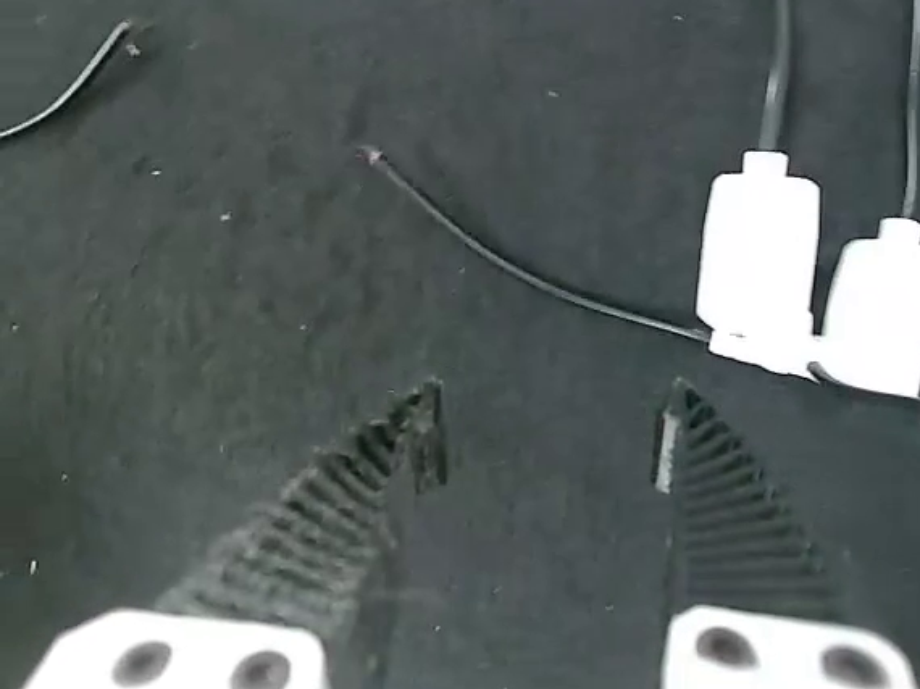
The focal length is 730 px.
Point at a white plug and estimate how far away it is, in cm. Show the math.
Pixel: (759, 258)
Edge pixels: (752, 364), (763, 151)
Span in pixels = sqrt((763 - 752)^2 + (364 - 151)^2) = 213 px
Physical span ≈ 6.9 cm
Distance = focal length * physical span / span in pixels = 730 * 6.9 / 213 = 23.6 cm
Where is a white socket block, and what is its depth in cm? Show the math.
Pixel: (883, 296)
Edge pixels: (865, 388), (901, 218)
Span in pixels = sqrt((901 - 865)^2 + (388 - 218)^2) = 174 px
Physical span ≈ 5.7 cm
Distance = focal length * physical span / span in pixels = 730 * 5.7 / 174 = 23.9 cm
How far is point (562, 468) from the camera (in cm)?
25.2
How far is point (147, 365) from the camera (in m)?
0.258
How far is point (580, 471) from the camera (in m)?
0.252
